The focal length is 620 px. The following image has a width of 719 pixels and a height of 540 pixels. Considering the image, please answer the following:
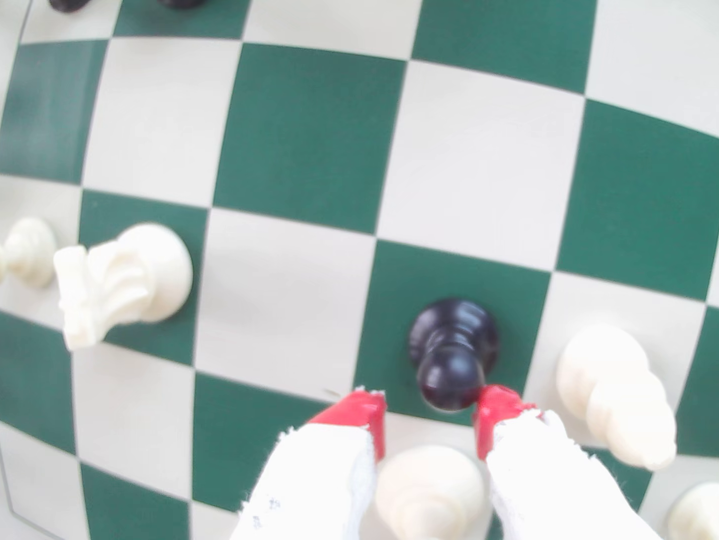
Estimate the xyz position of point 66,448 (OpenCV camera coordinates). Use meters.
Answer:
(-0.084, 0.049, 0.146)

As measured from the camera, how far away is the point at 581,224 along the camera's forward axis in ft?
0.391

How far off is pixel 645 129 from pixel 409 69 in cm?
5.1

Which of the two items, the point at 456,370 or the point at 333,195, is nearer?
the point at 456,370

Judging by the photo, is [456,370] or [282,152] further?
[282,152]

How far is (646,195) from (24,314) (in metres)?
0.156

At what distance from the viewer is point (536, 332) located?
0.124m

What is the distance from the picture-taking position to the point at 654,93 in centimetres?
11.2

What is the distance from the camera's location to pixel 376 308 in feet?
0.418

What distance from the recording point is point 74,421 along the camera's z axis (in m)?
0.144

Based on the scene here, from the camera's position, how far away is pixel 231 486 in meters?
0.139

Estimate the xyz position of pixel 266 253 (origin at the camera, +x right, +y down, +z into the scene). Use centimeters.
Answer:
(-2.0, -0.3, 12.9)

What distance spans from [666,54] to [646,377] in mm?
69

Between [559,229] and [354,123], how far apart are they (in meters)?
0.047

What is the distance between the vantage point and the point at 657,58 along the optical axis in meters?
0.111

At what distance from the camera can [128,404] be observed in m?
0.140

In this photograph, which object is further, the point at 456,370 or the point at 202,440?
the point at 202,440

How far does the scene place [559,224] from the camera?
120 millimetres

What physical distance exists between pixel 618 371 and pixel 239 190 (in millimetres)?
84

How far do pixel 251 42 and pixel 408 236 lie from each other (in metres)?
0.054

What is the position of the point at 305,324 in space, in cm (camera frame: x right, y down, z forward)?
(-1.2, 1.2, 13.0)
